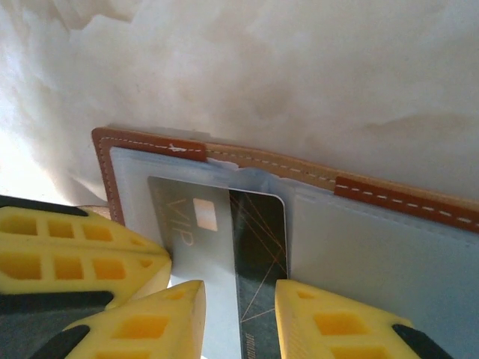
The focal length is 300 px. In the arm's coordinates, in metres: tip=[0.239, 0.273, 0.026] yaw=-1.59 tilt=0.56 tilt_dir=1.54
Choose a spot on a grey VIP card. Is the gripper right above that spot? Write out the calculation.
Grey VIP card: pixel (191, 216)
Going straight down, the gripper lands at: (251, 281)
Offset right in the picture: about -0.025 m
Offset up in the picture: about 0.017 m
Picture right, in the arm's axes = (cos(yaw), sin(yaw)) = (cos(-1.59), sin(-1.59)) = (-0.019, -1.000)
Picture up, in the arm's axes = (-sin(yaw), cos(yaw)) = (1.000, -0.019)
Move = offset right * picture right + offset up * picture up = -0.025 * (-0.019, -1.000) + 0.017 * (1.000, -0.019) = (0.017, 0.025) m
Goal = tip + move = (0.239, 0.273) + (0.017, 0.025) = (0.256, 0.298) m
Length of the move = sqrt(0.017^2 + 0.025^2) = 0.030 m
Lined up (within 0.02 m)? 0.030 >= 0.02, so no
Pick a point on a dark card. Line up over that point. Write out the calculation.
Dark card: pixel (258, 240)
Going straight down, the gripper lands at: (251, 281)
Offset right in the picture: about 0.002 m
Offset up in the picture: about 0.017 m
Picture right, in the arm's axes = (cos(yaw), sin(yaw)) = (cos(-1.59), sin(-1.59)) = (-0.019, -1.000)
Picture up, in the arm's axes = (-sin(yaw), cos(yaw)) = (1.000, -0.019)
Move = offset right * picture right + offset up * picture up = 0.002 * (-0.019, -1.000) + 0.017 * (1.000, -0.019) = (0.017, -0.002) m
Goal = tip + move = (0.239, 0.273) + (0.017, -0.002) = (0.256, 0.271) m
Length of the move = sqrt(0.017^2 + (-0.002)^2) = 0.017 m
Lined up before moving (within 0.02 m)? 0.017 < 0.02, so yes
